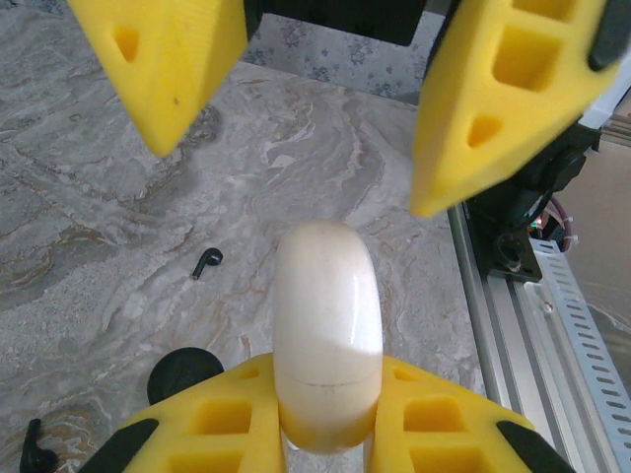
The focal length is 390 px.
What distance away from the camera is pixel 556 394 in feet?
1.068

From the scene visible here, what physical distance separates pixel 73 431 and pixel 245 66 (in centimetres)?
52.6

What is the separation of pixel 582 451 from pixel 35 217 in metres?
0.485

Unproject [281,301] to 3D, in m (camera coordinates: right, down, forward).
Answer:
(-0.007, 0.011, 0.069)

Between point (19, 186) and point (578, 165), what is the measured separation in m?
0.520

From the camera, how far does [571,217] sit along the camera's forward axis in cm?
51.1

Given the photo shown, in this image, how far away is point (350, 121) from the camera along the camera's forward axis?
549 mm

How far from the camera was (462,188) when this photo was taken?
71mm

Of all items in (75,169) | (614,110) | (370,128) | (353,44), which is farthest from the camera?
(353,44)

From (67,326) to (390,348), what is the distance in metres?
0.245

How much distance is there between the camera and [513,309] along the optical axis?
380 mm

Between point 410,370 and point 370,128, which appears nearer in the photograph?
point 410,370

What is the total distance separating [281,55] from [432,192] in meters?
0.673

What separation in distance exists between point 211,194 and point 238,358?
6.98 inches

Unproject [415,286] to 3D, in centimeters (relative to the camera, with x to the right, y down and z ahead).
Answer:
(9.1, 4.7, 37.2)

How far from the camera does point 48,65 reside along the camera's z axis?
482mm

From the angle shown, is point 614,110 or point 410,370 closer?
point 410,370

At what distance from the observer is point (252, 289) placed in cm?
32.9

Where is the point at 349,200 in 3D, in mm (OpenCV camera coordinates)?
(33, -41, 434)

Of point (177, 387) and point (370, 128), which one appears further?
point (370, 128)

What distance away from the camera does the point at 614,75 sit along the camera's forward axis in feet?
0.217

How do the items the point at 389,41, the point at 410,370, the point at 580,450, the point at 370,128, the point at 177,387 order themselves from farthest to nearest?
the point at 370,128 → the point at 580,450 → the point at 177,387 → the point at 389,41 → the point at 410,370

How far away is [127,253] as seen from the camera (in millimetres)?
325
